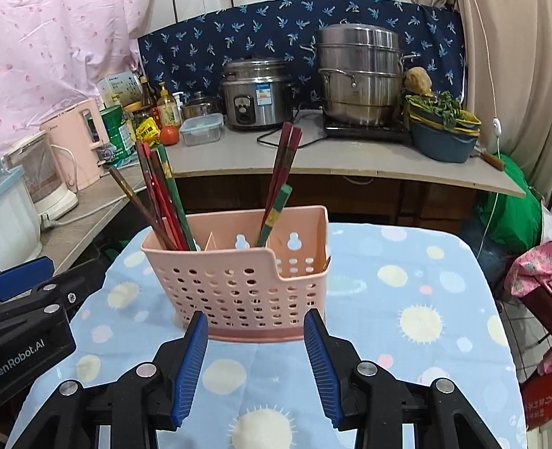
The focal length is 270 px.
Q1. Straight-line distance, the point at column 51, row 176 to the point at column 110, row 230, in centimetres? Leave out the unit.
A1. 25.8

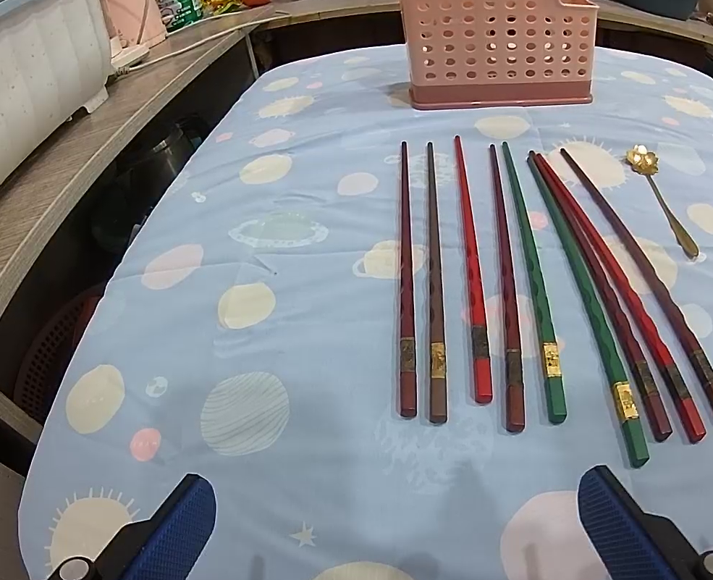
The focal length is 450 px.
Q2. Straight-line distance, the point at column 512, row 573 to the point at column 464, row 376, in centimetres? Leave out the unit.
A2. 9.2

